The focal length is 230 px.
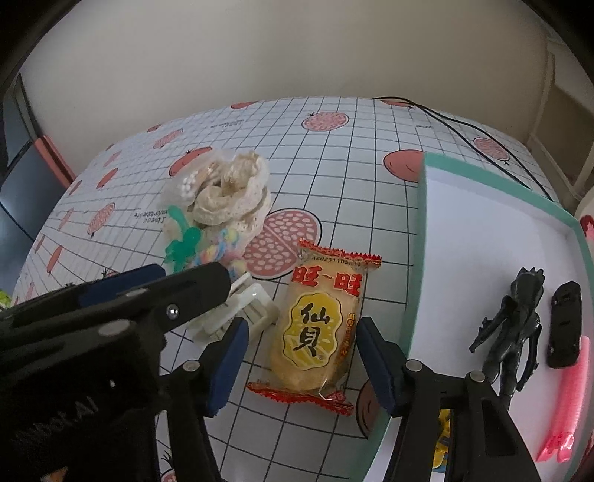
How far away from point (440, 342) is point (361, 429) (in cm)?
7.1

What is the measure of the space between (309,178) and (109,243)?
26.4cm

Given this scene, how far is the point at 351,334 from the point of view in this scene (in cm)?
11.2

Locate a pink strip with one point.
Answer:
(571, 400)

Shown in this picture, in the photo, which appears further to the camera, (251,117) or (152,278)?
(251,117)

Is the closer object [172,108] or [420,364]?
[420,364]

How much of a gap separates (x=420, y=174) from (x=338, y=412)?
19.9 cm

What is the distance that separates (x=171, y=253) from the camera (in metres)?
0.156

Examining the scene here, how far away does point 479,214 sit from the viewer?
159mm

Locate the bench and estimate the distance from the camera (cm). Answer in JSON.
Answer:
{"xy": [334, 155], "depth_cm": 22.7}

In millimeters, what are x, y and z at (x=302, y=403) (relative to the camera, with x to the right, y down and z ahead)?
(1, 83, 114)

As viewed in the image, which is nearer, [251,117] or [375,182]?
[375,182]

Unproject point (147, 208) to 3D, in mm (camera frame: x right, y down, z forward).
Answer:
(-194, -67, 236)

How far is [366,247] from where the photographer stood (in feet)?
0.533

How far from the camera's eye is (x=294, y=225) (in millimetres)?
183

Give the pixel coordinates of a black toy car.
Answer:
(564, 326)

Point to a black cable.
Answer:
(460, 134)

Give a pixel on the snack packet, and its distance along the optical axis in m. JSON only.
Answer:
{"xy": [315, 333], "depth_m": 0.109}

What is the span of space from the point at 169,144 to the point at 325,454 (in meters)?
0.489

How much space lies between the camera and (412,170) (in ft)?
0.660

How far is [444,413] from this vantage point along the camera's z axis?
8.0cm

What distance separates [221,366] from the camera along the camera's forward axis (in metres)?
0.075
